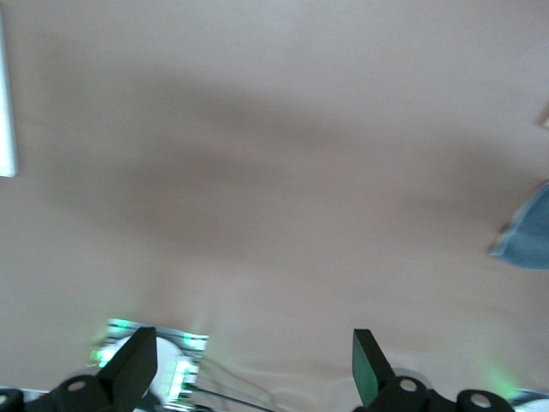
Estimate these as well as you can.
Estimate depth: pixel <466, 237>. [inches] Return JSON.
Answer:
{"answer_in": 24.7}
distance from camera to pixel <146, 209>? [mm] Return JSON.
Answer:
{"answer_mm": 555}
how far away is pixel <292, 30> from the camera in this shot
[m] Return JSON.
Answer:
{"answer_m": 0.443}
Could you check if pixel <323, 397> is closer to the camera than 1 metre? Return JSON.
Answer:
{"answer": true}
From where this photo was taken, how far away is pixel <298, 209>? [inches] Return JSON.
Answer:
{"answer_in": 22.7}
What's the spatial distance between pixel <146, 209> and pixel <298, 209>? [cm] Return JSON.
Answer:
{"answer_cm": 25.8}
